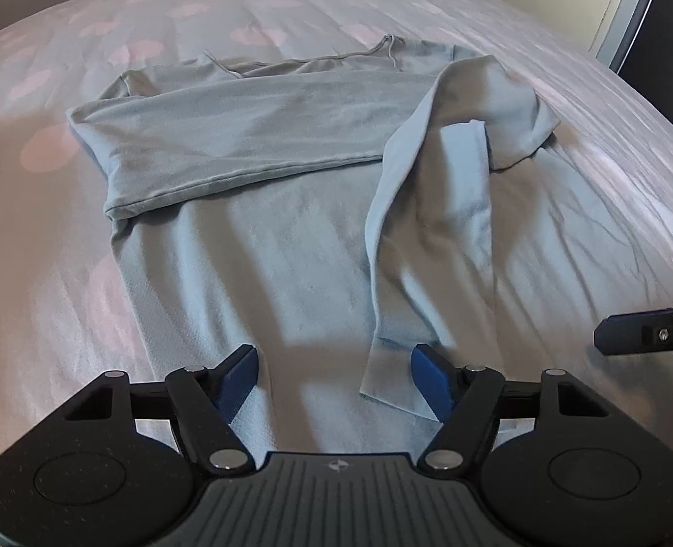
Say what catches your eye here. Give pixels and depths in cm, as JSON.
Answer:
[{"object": "dotted sheet", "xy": [90, 281], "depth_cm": 17.3}, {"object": "light blue long-sleeved shirt", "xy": [247, 144], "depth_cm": 23.7}]

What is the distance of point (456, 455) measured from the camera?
6.1 cm

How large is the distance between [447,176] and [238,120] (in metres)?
0.159

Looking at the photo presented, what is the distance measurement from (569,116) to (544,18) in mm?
1952

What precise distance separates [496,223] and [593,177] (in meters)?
0.190

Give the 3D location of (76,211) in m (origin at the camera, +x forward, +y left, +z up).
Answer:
(0.197, 0.173, 0.040)

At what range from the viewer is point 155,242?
0.189 metres

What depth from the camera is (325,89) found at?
0.970ft

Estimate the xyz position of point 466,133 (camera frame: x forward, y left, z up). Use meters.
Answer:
(0.214, -0.084, 0.090)

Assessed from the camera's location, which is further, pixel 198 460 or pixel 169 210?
pixel 169 210

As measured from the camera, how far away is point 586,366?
18.3cm

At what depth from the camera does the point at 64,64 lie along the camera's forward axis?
314 millimetres

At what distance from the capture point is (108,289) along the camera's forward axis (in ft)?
0.565

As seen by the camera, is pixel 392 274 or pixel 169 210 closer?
pixel 392 274

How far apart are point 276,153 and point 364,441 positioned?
0.188 meters

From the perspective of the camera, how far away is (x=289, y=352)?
16.7 centimetres

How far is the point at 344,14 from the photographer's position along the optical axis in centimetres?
47.0
